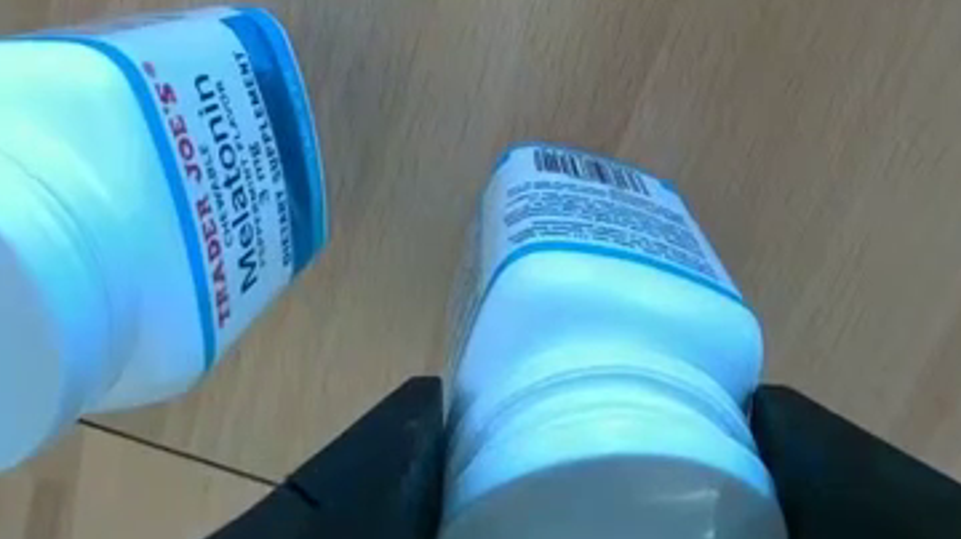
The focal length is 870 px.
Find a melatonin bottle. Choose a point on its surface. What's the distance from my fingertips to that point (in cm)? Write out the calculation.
Where the fingertips would meet: pixel (616, 435), depth ≈ 11.0 cm
Melatonin bottle: pixel (609, 436), depth ≈ 8.5 cm
Ahead = object depth - fingertip depth = 8.5 - 11.0 = -2.5 cm
Right of the fingertips ≈ -0.3 cm
Down from the fingertips ≈ -0.4 cm
Straight-line distance = √(ahead² + right² + down²) = √((-2.5)² + (-0.3)² + (-0.4)²) = 2.5 cm
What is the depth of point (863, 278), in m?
0.166
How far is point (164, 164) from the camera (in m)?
0.111
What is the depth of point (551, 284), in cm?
10.3
